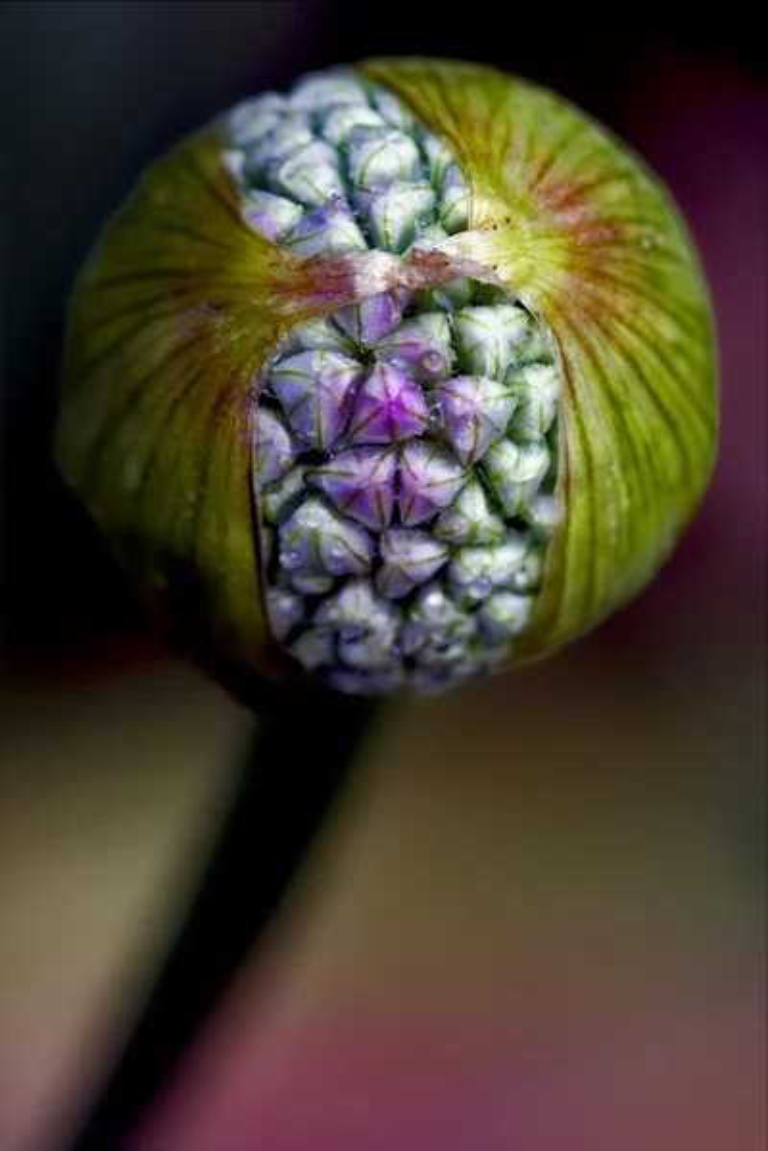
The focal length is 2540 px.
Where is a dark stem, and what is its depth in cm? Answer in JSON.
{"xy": [233, 894], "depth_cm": 14.2}
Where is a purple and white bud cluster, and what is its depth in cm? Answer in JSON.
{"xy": [390, 411], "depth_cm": 11.1}
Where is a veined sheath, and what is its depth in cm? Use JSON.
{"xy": [352, 399], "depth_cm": 11.1}
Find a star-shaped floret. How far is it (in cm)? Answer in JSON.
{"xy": [315, 394], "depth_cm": 11.1}
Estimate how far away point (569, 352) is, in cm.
11.3
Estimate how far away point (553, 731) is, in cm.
16.8
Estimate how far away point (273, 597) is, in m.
0.119
